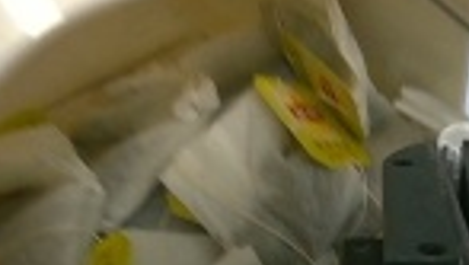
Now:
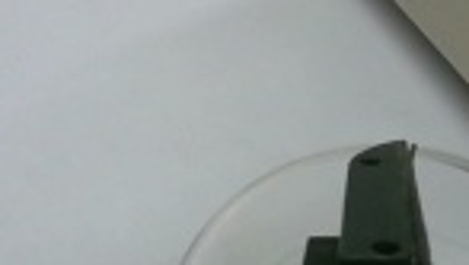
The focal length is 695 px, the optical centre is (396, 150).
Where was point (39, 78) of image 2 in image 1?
out of view
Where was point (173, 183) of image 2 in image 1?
out of view
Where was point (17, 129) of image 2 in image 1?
out of view
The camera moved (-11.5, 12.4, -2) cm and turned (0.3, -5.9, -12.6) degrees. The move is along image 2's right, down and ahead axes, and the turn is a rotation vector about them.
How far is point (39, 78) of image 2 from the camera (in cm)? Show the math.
In image 1: out of view, so can't triangulate
Depth by eye: about 27.0 cm
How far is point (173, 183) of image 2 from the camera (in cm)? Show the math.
In image 1: out of view, so can't triangulate
Depth by eye: about 24.0 cm
